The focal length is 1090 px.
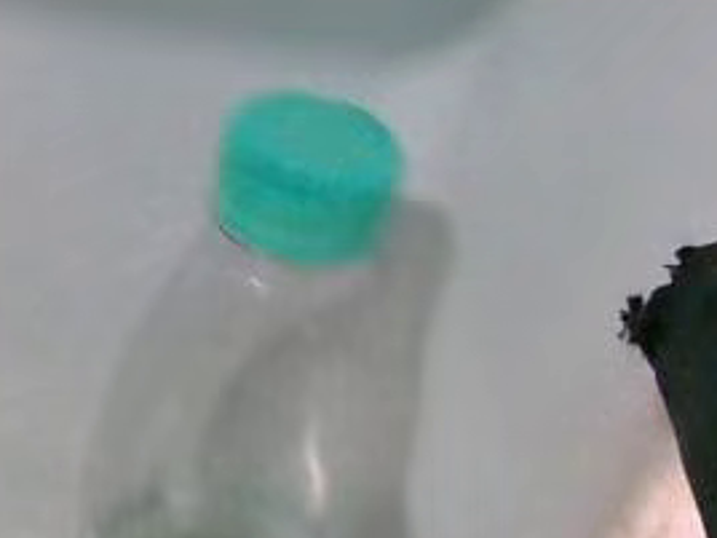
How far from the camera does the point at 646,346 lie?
10.5 centimetres

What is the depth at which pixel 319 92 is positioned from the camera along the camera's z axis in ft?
0.596

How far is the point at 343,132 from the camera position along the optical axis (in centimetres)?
16.4

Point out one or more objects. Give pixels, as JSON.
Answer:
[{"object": "bottle", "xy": [258, 402]}]

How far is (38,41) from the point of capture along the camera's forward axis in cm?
17.4

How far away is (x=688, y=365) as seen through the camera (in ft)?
0.320

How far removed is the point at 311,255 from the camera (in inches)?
6.49
